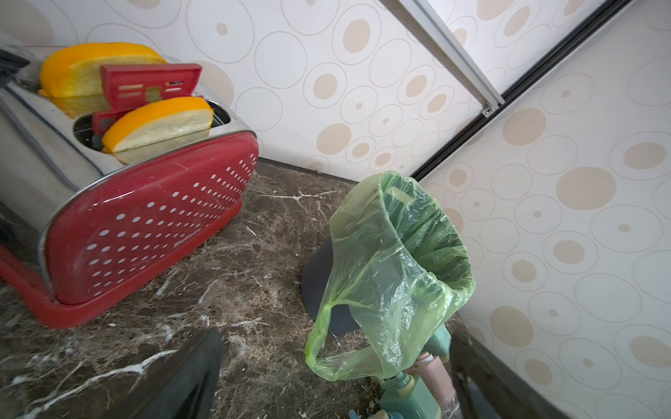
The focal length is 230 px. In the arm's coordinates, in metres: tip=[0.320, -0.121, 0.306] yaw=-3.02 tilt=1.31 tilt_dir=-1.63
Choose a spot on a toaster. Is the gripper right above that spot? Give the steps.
Toaster: pixel (103, 217)
Spot straight below the gripper: (186, 418)
Gap right in the image ~ -0.131 m
Gap up in the image ~ 0.095 m
Image right, in the arm's axes = (cos(yaw), sin(yaw)) = (cos(-3.02), sin(-3.02)) = (-0.993, -0.121)
Image up, in the arm's axes = (-sin(yaw), cos(yaw)) = (0.121, -0.993)
Move = gap right * image right + gap up * image up = -0.131 * (-0.993, -0.121) + 0.095 * (0.121, -0.993) = (0.142, -0.078) m
Target = tip + move = (0.320, -0.121) + (0.142, -0.078) = (0.462, -0.199) m
Length of the move = sqrt(0.142**2 + (-0.078)**2) = 0.162 m
Lined up (within 0.02 m)? 0.162 >= 0.02, so no
